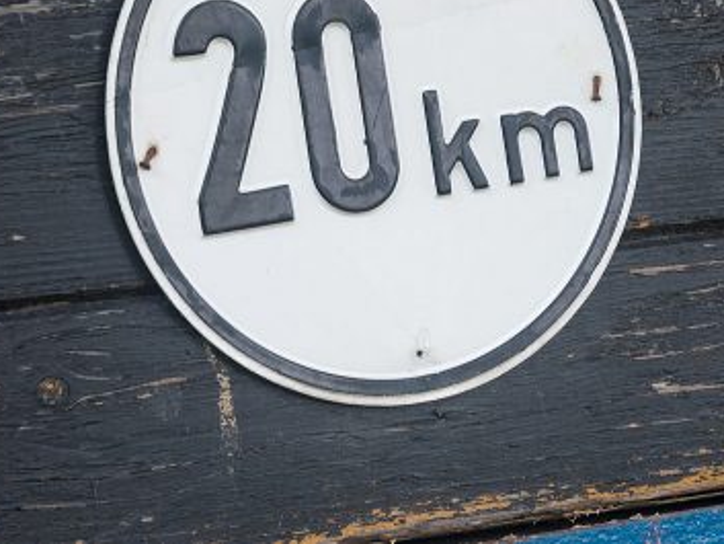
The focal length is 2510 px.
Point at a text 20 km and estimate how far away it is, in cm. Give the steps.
Pixel: (320, 118)
Edge pixels: (173, 52), (591, 163)
Span in the image = sqrt((591 - 173)^2 + (163 - 52)^2) = 432 px
Physical span: about 15.0 cm
Distance = focal length * physical span / span in the image = 2510 * 15.0 / 432 = 87.2 cm
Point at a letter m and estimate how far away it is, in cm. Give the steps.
Pixel: (544, 140)
Edge pixels: (505, 146), (587, 134)
Span in the image = sqrt((587 - 505)^2 + (146 - 134)^2) = 83 px
Physical span: about 2.9 cm
Distance = focal length * physical span / span in the image = 2510 * 2.9 / 83 = 87.7 cm
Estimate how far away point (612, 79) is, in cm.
90.2
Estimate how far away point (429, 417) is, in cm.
87.9
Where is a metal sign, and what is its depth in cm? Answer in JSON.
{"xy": [374, 118], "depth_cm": 87.4}
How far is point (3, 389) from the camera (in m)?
0.843
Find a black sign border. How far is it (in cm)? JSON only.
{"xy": [622, 83], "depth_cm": 90.2}
